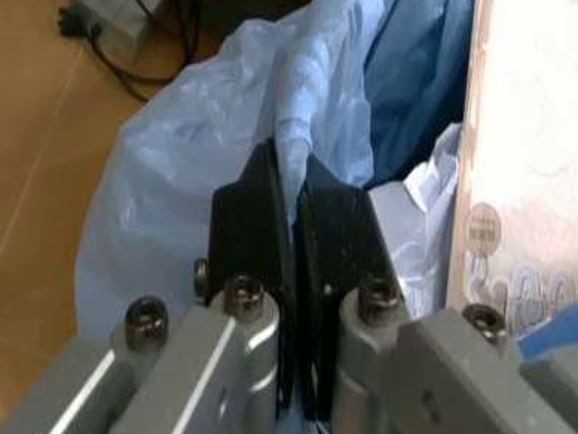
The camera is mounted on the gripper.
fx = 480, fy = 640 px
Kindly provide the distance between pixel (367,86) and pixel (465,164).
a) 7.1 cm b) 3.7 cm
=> b) 3.7 cm
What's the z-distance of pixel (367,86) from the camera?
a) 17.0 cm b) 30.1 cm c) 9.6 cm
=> a) 17.0 cm
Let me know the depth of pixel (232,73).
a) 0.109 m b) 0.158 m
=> b) 0.158 m
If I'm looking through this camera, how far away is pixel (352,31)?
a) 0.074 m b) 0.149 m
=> b) 0.149 m
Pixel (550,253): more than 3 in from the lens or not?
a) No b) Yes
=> b) Yes
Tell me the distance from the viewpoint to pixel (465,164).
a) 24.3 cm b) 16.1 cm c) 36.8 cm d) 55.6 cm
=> b) 16.1 cm
